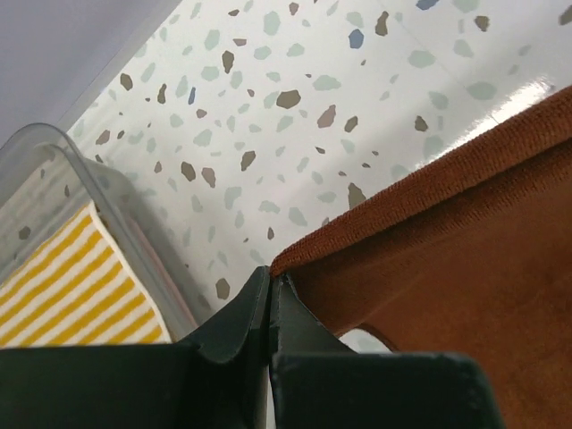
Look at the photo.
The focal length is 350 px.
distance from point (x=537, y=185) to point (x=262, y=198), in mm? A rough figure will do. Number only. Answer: 209
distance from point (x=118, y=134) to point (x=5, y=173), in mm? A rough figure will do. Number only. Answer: 102
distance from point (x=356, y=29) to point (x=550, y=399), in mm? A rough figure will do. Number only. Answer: 294
